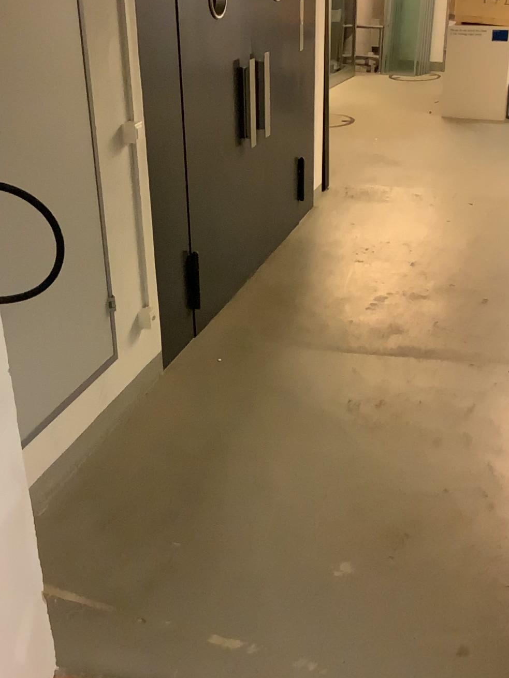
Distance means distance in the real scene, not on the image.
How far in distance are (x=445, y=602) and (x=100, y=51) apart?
211cm

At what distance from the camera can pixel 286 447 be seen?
3.22m

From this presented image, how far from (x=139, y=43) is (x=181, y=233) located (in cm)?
95

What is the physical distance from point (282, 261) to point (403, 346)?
1.19 m

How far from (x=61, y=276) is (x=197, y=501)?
914 millimetres

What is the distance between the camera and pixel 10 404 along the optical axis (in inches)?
70.2

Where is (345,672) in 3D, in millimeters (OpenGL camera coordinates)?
(237, -876, -2262)

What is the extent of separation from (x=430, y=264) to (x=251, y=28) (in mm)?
1668

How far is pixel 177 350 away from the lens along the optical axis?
389 centimetres

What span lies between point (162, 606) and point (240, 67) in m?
2.79

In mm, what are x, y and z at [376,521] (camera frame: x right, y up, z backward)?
(402, -603, -2818)

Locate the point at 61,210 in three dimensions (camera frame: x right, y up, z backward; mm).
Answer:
(-643, 427, -2711)

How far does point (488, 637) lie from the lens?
7.79ft

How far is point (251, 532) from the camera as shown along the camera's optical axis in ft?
9.11

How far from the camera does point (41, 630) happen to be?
6.36ft

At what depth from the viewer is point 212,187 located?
4008 millimetres

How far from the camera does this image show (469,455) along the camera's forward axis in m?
3.13

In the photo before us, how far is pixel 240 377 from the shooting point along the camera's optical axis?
3.71m
